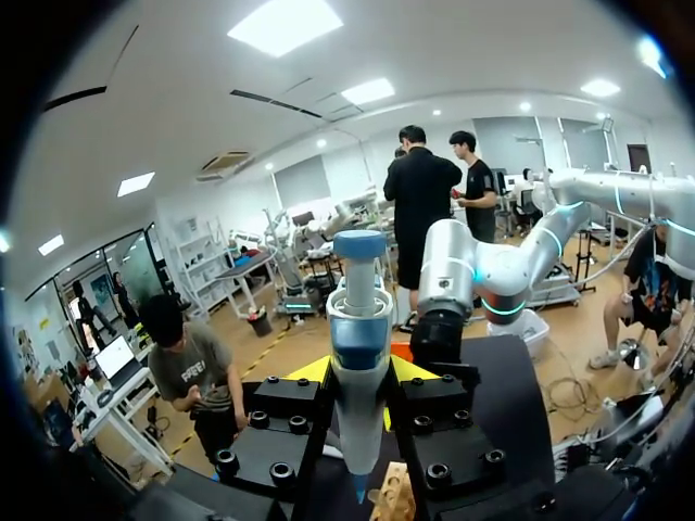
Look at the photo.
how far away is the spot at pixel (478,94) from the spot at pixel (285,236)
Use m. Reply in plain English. The 3D distance between the spot at pixel (285,236) and the spot at pixel (478,94) comes to 3.82 meters.
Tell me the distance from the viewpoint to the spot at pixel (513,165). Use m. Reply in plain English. The spot at pixel (513,165) appears at a camera distance of 3.84 meters.
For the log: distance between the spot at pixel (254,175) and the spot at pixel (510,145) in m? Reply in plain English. The spot at pixel (254,175) and the spot at pixel (510,145) sit about 6.25 meters from each other.
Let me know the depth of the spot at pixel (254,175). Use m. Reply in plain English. The camera is separated from the spot at pixel (254,175) by 5.22 meters.
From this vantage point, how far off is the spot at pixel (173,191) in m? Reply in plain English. In camera coordinates, the spot at pixel (173,191) has a depth of 3.31 meters.
